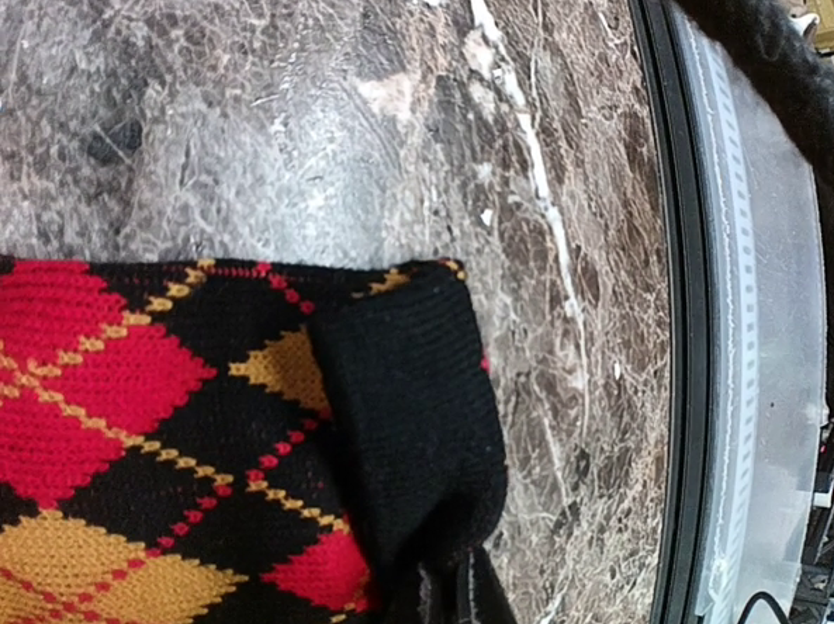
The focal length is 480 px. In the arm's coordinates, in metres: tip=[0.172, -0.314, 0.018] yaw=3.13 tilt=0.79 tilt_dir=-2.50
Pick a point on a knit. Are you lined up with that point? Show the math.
Knit: at (204, 420)
Going straight down, the gripper lands at: (424, 552)
Error right in the image ≈ -0.046 m
Error up in the image ≈ 0.037 m
Image right, in the arm's axes = (cos(yaw), sin(yaw)) = (cos(3.13), sin(3.13)) = (-1.000, 0.012)
Image up, in the arm's axes = (-sin(yaw), cos(yaw)) = (-0.012, -1.000)
Move = error right × image right + error up × image up = -0.046 × (-1.000, 0.012) + 0.037 × (-0.012, -1.000) = (0.046, -0.038) m
Goal = tip + move = (0.172, -0.314) + (0.046, -0.038) = (0.218, -0.352) m
Distance to move = √(0.046² + (-0.038)²) = 0.060 m
Lined up (within 0.02 m)? 0.060 ≥ 0.02, so no
